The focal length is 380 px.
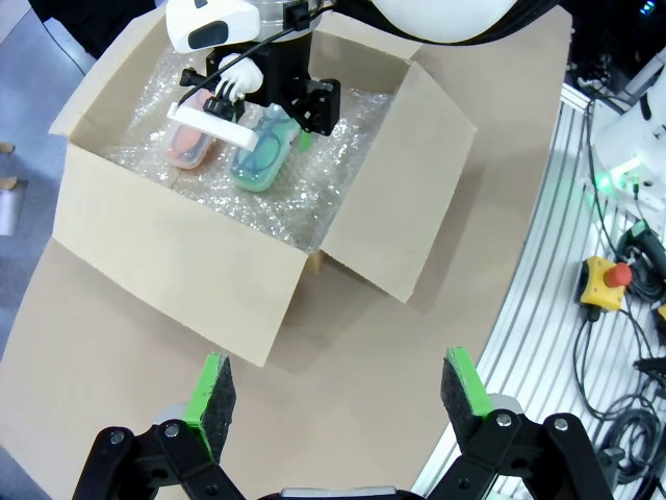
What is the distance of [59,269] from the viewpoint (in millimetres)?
438

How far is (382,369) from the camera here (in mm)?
413

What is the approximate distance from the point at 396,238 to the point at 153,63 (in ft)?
1.39

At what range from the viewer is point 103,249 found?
38.7 cm

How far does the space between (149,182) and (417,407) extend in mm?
385

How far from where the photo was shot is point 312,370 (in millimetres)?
413

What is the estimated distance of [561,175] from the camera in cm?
63.4

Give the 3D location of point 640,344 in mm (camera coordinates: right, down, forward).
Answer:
(580, 166, 527)

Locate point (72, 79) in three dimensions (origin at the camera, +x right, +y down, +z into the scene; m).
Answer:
(-1.464, -0.991, 1.601)

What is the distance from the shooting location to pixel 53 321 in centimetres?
42.2

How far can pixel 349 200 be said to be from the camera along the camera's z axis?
342mm

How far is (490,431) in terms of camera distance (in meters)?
0.09

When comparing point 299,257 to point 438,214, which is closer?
point 299,257

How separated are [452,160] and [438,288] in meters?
0.15

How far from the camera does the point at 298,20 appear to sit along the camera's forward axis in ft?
0.80

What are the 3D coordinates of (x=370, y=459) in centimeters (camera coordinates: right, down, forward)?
(4.4, 23.4, 38.9)

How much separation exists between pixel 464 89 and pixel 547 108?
143 mm

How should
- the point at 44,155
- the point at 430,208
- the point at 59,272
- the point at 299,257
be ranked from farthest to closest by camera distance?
the point at 44,155
the point at 59,272
the point at 430,208
the point at 299,257

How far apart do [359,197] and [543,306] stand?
43.1 cm

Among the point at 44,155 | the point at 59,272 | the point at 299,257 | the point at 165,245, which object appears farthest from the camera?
the point at 44,155

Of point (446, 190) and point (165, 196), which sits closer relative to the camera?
point (165, 196)

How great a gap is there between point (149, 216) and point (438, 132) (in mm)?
329

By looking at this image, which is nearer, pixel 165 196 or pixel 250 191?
pixel 165 196
